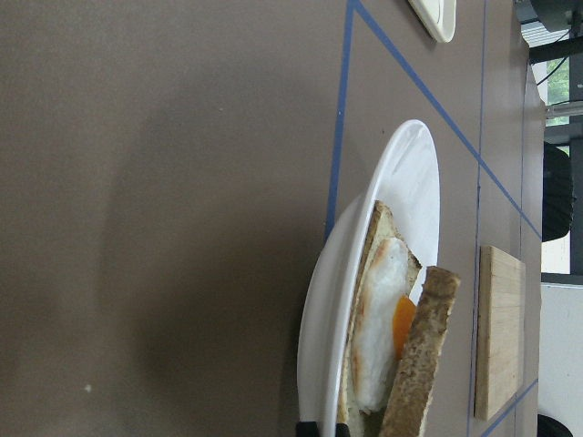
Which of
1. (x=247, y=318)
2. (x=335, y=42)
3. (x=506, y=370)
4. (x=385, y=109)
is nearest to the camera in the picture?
(x=247, y=318)

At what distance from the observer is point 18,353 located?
0.133 m

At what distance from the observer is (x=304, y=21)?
251 millimetres

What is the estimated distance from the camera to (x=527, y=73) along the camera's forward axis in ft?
3.299

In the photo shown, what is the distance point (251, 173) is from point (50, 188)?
0.099 meters

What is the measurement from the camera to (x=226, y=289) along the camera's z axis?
8.07 inches

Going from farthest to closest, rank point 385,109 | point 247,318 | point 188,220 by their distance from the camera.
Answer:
point 385,109 > point 247,318 > point 188,220

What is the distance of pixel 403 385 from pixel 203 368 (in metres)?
0.090

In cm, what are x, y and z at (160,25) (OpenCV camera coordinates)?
(-5.3, -7.9, 17.0)

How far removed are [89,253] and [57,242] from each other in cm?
1.2

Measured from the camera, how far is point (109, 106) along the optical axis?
0.154m

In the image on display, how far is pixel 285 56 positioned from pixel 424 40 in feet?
0.789

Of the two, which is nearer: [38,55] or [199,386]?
[38,55]

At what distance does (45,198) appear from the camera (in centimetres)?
13.7

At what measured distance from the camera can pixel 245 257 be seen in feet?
0.703

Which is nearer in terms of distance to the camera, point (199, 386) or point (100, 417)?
point (100, 417)

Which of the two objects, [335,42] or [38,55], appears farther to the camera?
[335,42]

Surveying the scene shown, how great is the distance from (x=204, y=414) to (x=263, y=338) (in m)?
0.048

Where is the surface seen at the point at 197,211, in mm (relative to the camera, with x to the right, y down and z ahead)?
(-42, -4, 189)

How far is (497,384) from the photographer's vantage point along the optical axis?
0.717 meters

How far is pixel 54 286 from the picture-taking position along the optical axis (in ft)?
0.462

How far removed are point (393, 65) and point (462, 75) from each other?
0.759 ft

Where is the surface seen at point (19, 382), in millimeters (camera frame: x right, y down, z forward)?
(-86, 51, 133)
